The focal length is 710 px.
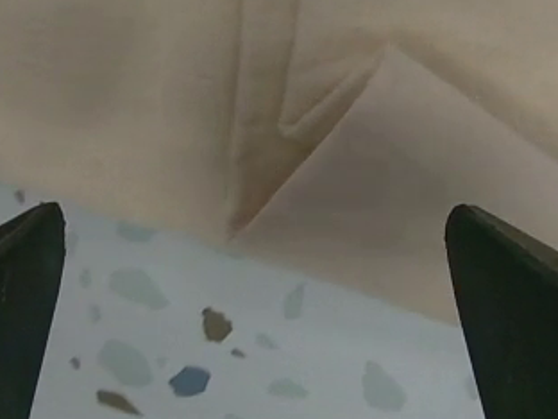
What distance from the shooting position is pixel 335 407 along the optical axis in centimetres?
25.9

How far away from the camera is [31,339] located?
0.131 m

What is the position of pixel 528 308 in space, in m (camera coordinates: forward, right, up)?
(0.109, 0.038, -0.015)

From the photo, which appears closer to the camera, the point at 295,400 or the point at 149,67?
the point at 149,67

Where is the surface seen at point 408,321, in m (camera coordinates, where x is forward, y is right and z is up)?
(0.241, 0.043, -0.037)

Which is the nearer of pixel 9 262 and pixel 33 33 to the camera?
pixel 9 262

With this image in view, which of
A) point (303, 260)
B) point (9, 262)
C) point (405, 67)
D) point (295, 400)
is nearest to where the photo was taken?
point (9, 262)

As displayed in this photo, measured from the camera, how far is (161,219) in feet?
0.755

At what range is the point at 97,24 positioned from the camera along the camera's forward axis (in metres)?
0.202

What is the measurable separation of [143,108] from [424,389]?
0.449 ft

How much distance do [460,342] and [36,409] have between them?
0.515 ft

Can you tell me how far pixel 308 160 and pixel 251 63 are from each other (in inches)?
1.23

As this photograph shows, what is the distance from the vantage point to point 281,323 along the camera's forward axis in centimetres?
24.5

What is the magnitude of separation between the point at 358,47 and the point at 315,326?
0.343 ft

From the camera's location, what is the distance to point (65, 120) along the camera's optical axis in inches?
8.51

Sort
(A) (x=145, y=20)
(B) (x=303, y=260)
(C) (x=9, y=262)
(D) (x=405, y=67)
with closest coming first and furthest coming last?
(C) (x=9, y=262)
(D) (x=405, y=67)
(A) (x=145, y=20)
(B) (x=303, y=260)

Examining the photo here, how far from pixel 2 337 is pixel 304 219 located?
117 millimetres

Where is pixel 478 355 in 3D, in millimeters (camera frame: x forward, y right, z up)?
(135, 37, -27)

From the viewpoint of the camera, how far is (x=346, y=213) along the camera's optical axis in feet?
0.701

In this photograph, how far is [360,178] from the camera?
19.9 centimetres

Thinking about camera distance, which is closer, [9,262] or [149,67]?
[9,262]

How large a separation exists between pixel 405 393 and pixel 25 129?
0.513 feet

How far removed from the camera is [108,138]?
218 millimetres
